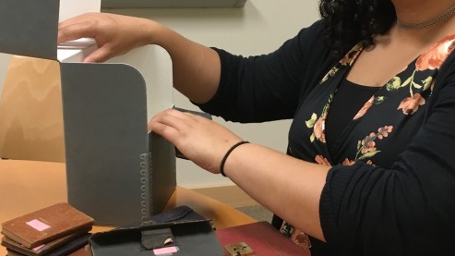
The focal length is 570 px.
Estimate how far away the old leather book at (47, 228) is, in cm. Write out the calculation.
Edge pixels: (7, 237), (83, 212)
True size ≈ 13.6 cm
Size in pixels = √((83 − 7)² + (237 − 212)²) = 80 px
Distance from the camera = focal length × true size / size in pixels = 570 × 13.6 / 80 = 96.9 cm
